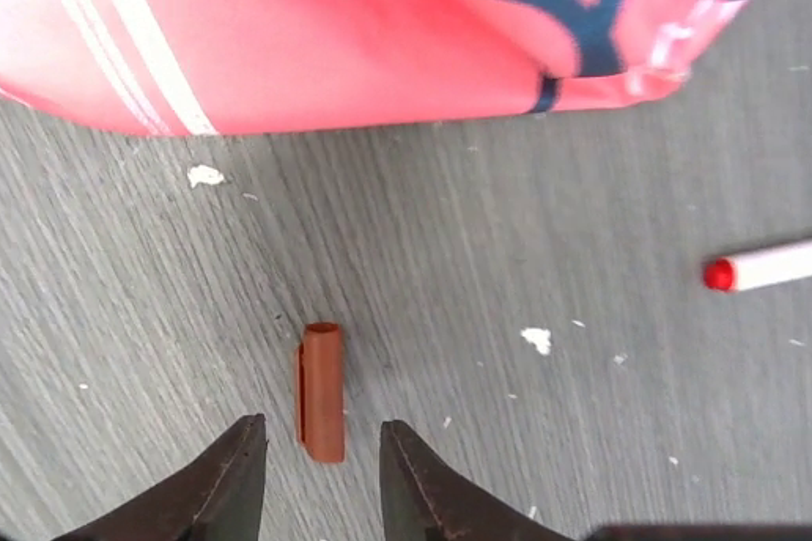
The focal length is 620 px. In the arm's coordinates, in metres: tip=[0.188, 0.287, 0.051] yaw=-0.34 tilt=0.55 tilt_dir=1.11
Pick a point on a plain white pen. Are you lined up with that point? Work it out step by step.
Plain white pen: pixel (808, 258)
Going straight down, the gripper lands at: (315, 386)
Error right in the image ≈ 0.139 m
Error up in the image ≈ 0.035 m
Image right, in the arm's axes = (cos(yaw), sin(yaw)) = (cos(-0.34), sin(-0.34)) = (0.943, -0.333)
Image up, in the arm's axes = (-sin(yaw), cos(yaw)) = (0.333, 0.943)
Move = error right * image right + error up * image up = 0.139 * (0.943, -0.333) + 0.035 * (0.333, 0.943) = (0.143, -0.013) m
Goal = tip + move = (0.188, 0.287) + (0.143, -0.013) = (0.331, 0.274) m
Distance to move = sqrt(0.143^2 + (-0.013)^2) = 0.144 m
Lined up (within 0.02 m)? 0.144 >= 0.02, so no
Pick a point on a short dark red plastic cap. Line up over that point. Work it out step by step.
Short dark red plastic cap: pixel (718, 277)
Going straight down, the gripper lands at: (315, 386)
Error right in the image ≈ 0.116 m
Error up in the image ≈ 0.030 m
Image right, in the arm's axes = (cos(yaw), sin(yaw)) = (cos(-0.34), sin(-0.34)) = (0.943, -0.333)
Image up, in the arm's axes = (-sin(yaw), cos(yaw)) = (0.333, 0.943)
Move = error right * image right + error up * image up = 0.116 * (0.943, -0.333) + 0.030 * (0.333, 0.943) = (0.119, -0.010) m
Goal = tip + move = (0.188, 0.287) + (0.119, -0.010) = (0.307, 0.277) m
Distance to move = sqrt(0.119^2 + (-0.010)^2) = 0.119 m
Lined up to begin with (within 0.02 m)? 0.119 >= 0.02, so no
